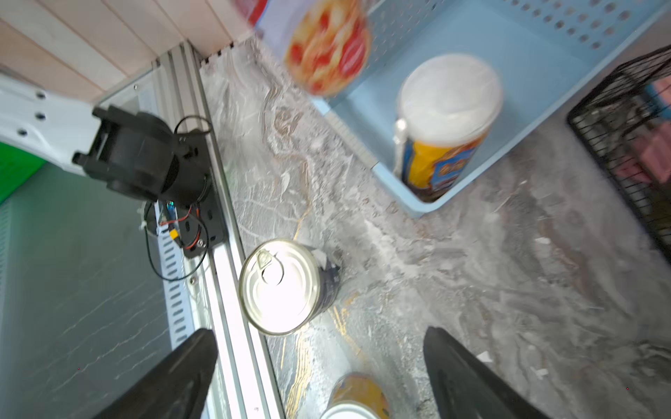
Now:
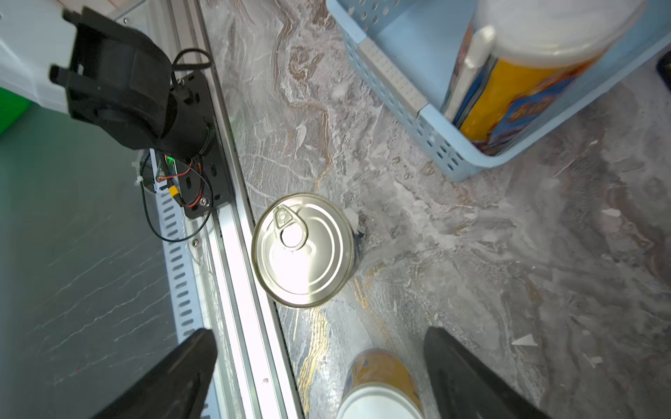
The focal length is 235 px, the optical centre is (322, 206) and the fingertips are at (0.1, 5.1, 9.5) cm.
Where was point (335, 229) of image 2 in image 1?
[305, 267]
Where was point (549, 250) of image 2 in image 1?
[495, 275]
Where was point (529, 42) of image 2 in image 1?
[430, 131]
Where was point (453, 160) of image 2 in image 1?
[404, 205]
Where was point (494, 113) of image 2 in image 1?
[426, 170]
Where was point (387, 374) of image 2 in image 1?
[360, 394]
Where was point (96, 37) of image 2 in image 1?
[114, 126]
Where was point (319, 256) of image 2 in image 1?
[294, 290]
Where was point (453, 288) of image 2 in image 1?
[418, 312]
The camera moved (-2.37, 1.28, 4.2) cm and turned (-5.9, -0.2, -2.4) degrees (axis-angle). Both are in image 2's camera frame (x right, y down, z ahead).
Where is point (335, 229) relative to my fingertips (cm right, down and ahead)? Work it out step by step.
In image 1: (305, 267)
Lens distortion: small
Without the rotation = (305, 267) rotated by (5.9, 0.2, 2.4) degrees = (304, 241)
Parallax in x = 304 - 335 = -31 px
Pixels from centre = 304 - 322 = -18 px
Depth = (focal length · move right - pixels from centre · move ahead) / parallax = (235 · (-2.37) - (-18) · 4.2) / (-31) = (-556.95 - (-75.6)) / (-31) = -481.35 / (-31) = 15.5 cm
Right of the camera = (x - centre x) · depth / focal length = (335 - 322) · 15.5 / 235 = 0.9 cm
Down from the camera = (y - centre y) · depth / focal length = (229 - 206) · 15.5 / 235 = 1.5 cm
From the fingertips = (right, down, depth) - fingertips = (0.9, 1.5, 15.5) - (0.1, 5.1, 9.5) = (0.8, -3.6, 6.0) cm
Would the fingertips close on that exact spot? no
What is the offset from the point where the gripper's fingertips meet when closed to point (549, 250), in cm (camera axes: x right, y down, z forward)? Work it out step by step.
In image 1: (495, 275)
Lens distortion: small
Without the rotation = (495, 275) rotated by (5.9, 0.2, 2.4) degrees = (489, 256)
Parallax in x = 489 - 549 = -60 px
Pixels from centre = 489 - 322 = 167 px
Depth = (focal length · move right - pixels from centre · move ahead) / parallax = (235 · (-2.37) - 167 · 4.2) / (-60) = (-556.95 - 701.4) / (-60) = -1258.35 / (-60) = 21.0 cm
Right of the camera ≈ 20.4 cm
Down from the camera ≈ 3.7 cm
From the fingertips = (right, down, depth) - fingertips = (20.4, 3.7, 21.0) - (0.1, 5.1, 9.5) = (20.3, -1.4, 11.5) cm
Would the fingertips close on that exact spot? no
